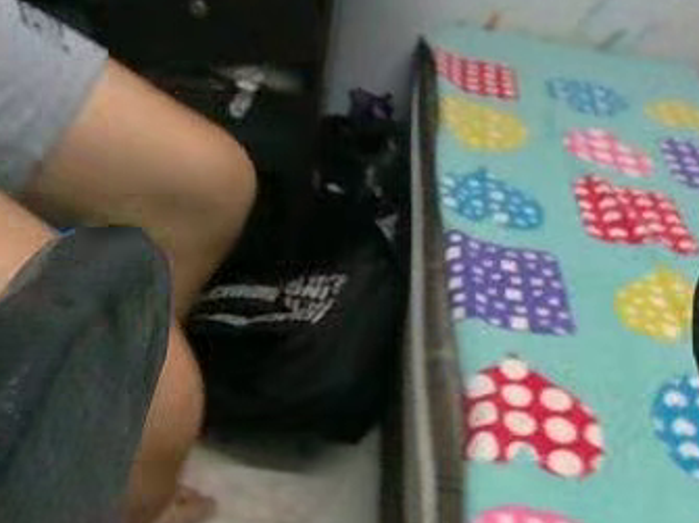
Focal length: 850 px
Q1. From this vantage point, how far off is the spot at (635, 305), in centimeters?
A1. 82.0 cm

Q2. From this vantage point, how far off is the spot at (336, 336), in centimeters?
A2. 101.4 cm

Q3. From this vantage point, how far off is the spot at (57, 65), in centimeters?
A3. 71.4 cm

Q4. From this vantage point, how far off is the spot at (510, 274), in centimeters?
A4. 83.5 cm

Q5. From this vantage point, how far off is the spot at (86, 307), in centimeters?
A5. 7.8 cm

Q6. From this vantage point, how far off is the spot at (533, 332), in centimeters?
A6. 76.3 cm

